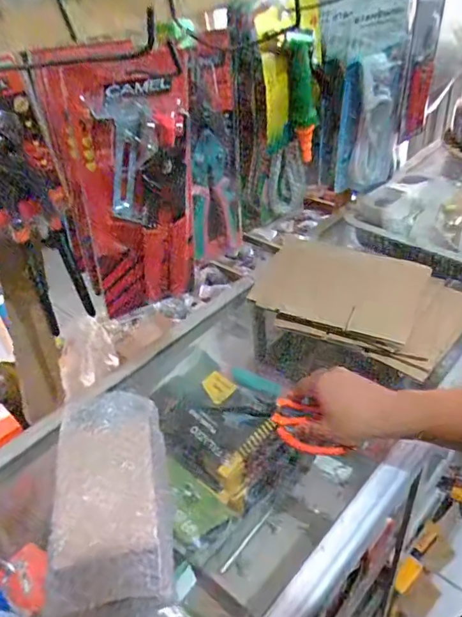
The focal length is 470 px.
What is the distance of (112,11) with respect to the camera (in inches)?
19.56

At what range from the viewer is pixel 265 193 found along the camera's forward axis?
2.362ft

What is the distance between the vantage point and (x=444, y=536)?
1200 millimetres

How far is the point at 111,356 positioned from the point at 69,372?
10.1 centimetres

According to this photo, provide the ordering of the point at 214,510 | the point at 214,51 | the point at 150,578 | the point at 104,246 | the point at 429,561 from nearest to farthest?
the point at 150,578 < the point at 104,246 < the point at 214,51 < the point at 214,510 < the point at 429,561

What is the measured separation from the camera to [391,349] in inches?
23.46

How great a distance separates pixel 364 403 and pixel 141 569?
0.842 feet

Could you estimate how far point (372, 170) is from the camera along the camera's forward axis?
711mm

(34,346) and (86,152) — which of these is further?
(34,346)

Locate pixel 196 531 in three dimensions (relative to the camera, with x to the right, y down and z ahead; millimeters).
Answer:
(-45, 289, 616)

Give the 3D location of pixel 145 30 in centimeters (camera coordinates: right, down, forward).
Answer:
(-9.3, -30.3, 51.5)

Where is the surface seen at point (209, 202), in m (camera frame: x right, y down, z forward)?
(-0.029, -0.144, 0.639)

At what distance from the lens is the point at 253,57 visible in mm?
551

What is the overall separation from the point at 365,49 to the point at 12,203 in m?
0.476

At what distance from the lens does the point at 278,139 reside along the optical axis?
2.147ft

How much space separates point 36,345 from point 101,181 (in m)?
0.337

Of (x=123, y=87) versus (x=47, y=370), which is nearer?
(x=123, y=87)

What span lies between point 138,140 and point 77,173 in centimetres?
6.3

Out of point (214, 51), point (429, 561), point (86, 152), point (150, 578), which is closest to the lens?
point (150, 578)

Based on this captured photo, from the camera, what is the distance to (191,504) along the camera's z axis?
0.648m

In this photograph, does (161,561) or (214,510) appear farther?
(214,510)

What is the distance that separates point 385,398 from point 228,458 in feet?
0.923

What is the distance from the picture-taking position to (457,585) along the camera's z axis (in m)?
1.148
